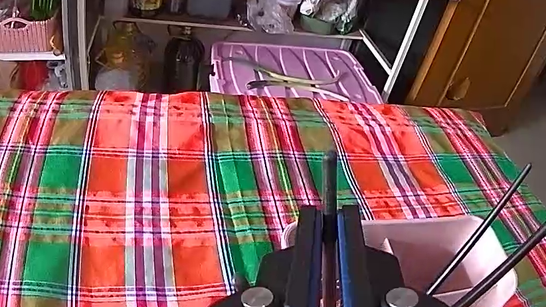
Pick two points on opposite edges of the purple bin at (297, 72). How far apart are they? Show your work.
Physical span ≈ 54.0 cm
Opposite edges: (211, 66), (367, 77)
Span in the image = √((367 − 211)² + (77 − 66)²) = 156 px
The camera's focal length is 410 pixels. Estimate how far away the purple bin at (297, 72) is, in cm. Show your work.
Distance = focal length × physical span ÷ span in the image = 410 × 54.0 ÷ 156 = 141.9 cm
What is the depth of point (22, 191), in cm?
30.9
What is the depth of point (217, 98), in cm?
51.2
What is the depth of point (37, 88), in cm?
111.4
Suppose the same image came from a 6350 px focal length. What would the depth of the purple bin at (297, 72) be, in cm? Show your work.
Distance = focal length × physical span ÷ span in the image = 6350 × 54.0 ÷ 156 = 2198.1 cm
